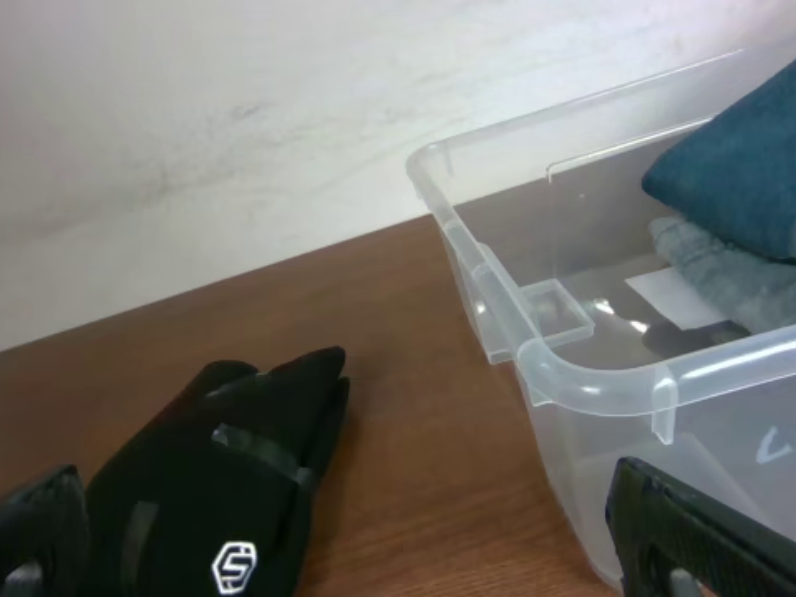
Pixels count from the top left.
### To blur out the black garment at (201, 491) for privacy, which half of the image should I blur, right or left?
Left.

### After flipping this image so top swaps with bottom, is the black garment at (201, 491) on the right or left?
Left.

### Trimming one side off the image so that the white logo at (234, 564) stays in, which side goes, the left or right?
Right.

### Rotate the picture 90 degrees clockwise: which edge, top or bottom, is the white logo now closer to?
Top.

